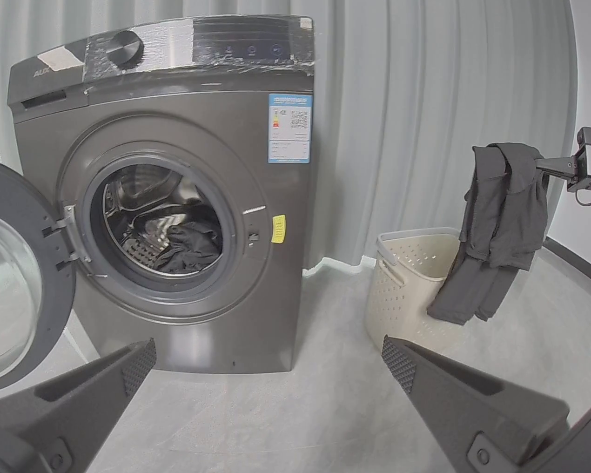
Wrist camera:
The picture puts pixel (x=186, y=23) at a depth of 26.0 cm.
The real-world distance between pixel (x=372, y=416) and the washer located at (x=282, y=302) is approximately 42.0 cm.
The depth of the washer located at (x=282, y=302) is 52.5 cm.
